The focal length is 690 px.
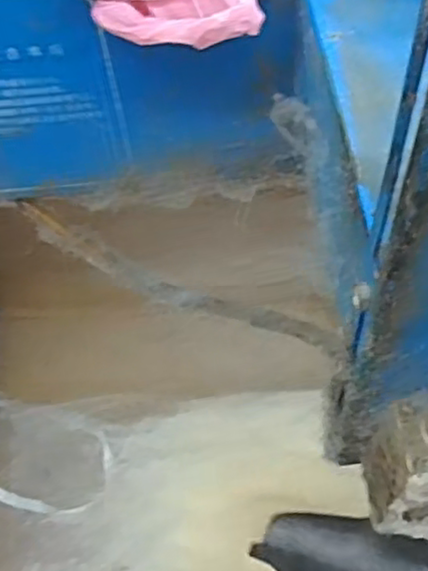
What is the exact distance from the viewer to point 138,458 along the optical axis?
2.142ft

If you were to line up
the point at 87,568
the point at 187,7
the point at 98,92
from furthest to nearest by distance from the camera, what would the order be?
the point at 87,568, the point at 98,92, the point at 187,7

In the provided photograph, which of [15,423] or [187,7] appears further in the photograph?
[15,423]

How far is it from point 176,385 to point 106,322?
0.329 feet

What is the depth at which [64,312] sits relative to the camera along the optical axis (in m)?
0.738

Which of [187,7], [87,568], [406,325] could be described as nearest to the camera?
[406,325]

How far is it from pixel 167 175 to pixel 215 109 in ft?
0.191

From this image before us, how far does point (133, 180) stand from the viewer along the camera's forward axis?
1.437 feet

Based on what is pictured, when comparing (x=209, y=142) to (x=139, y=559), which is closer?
(x=209, y=142)

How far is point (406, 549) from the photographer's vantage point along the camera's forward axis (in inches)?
15.75

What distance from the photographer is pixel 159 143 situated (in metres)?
0.415

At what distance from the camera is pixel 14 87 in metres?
0.377

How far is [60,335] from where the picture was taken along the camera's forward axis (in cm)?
73.6

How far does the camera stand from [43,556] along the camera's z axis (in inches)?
23.94

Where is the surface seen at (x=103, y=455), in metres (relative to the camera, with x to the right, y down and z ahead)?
(-0.102, 0.158, 0.656)

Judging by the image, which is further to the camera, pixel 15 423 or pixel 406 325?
pixel 15 423

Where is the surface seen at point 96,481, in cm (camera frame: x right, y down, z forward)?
(-10.6, 17.9, 64.3)

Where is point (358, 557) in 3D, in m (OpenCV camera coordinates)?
(0.087, 0.163, 0.407)

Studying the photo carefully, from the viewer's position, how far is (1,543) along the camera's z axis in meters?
0.615

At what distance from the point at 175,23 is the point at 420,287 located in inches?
7.16

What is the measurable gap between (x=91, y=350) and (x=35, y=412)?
0.336ft

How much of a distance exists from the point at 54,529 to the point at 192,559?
4.86 inches

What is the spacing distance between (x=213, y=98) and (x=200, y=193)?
74 millimetres
